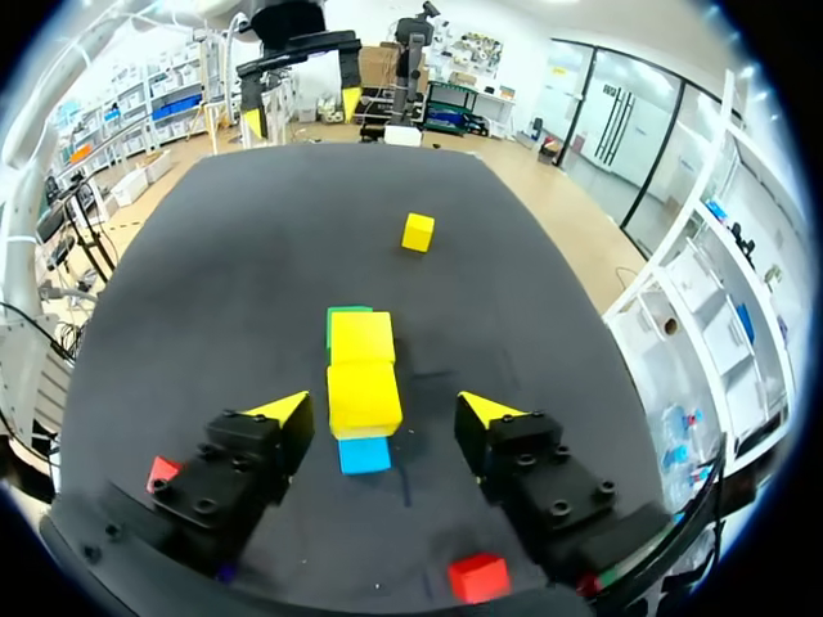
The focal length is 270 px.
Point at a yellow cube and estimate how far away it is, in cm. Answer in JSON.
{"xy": [418, 232], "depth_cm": 29.9}
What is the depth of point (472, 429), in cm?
8.7
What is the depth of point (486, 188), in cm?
46.5
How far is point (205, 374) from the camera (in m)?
0.18
